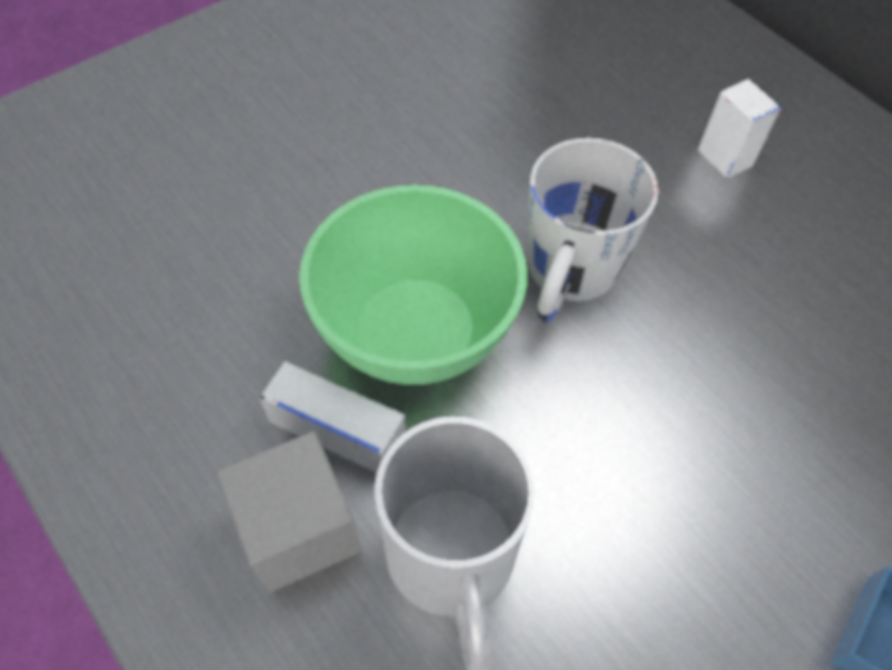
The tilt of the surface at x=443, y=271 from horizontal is 55°.
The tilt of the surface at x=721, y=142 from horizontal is 90°.
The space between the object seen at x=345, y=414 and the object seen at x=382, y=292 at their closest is 1.4 cm.
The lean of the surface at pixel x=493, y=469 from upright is 0°.
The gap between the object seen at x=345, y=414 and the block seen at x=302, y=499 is 1.2 cm.
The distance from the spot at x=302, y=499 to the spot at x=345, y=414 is 6.5 cm.
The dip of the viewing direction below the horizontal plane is 57°.
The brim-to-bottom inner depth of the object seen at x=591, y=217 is 6.8 cm.
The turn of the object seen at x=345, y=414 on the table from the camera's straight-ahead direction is 65°.
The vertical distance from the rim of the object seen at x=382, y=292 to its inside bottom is 5.8 cm.
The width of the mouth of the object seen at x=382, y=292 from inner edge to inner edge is 12.2 cm.
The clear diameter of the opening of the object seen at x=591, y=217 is 7.2 cm.
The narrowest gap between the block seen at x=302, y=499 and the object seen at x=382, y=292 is 4.7 cm.
